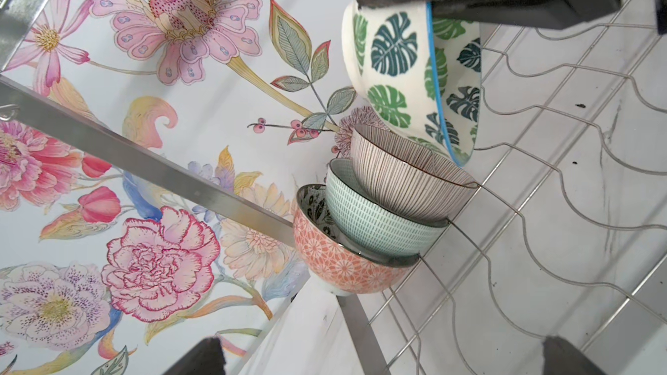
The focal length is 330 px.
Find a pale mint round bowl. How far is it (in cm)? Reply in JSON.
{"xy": [389, 234], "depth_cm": 24.2}
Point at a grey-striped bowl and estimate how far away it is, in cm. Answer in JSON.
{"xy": [412, 181], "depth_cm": 23.4}
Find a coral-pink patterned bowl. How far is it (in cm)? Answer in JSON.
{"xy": [360, 271], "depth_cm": 24.1}
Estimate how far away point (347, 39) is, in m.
0.16
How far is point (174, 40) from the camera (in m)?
0.36
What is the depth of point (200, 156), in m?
0.41
